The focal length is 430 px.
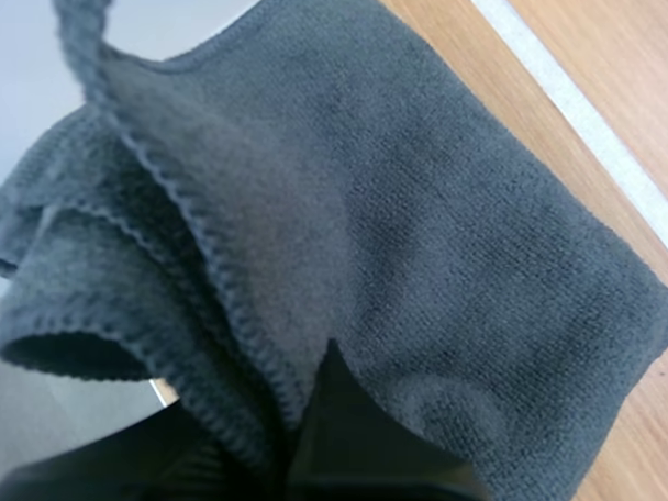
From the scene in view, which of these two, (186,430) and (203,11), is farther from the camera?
(203,11)

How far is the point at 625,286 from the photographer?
0.16 meters

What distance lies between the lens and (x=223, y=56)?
0.16 m

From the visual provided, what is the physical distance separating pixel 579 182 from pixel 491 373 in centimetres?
8.8

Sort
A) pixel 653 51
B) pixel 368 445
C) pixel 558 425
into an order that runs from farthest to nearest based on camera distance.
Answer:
pixel 653 51
pixel 558 425
pixel 368 445

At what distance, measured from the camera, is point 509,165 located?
16.6 cm

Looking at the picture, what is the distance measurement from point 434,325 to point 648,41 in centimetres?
15.0

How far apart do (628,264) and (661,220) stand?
30mm

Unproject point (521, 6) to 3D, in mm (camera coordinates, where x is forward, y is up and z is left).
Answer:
(182, 106, -81)

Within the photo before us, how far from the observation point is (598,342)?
6.06 inches

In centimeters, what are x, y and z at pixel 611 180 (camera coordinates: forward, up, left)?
(17.4, 2.9, -11.5)

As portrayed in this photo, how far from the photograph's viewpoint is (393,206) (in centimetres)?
16.7

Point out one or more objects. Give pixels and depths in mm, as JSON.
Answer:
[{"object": "towel", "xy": [443, 231], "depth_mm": 166}]

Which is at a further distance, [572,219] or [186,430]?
[572,219]

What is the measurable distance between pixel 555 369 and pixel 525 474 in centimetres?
3.9

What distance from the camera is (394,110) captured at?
16.8 cm

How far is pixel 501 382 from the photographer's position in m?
0.16

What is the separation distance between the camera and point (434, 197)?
0.551 feet
